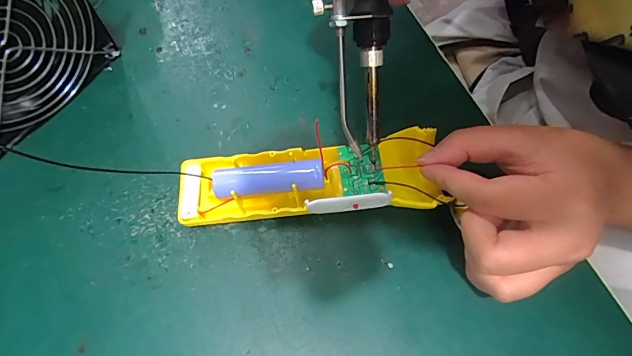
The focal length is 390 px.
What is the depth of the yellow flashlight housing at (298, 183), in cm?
23.9
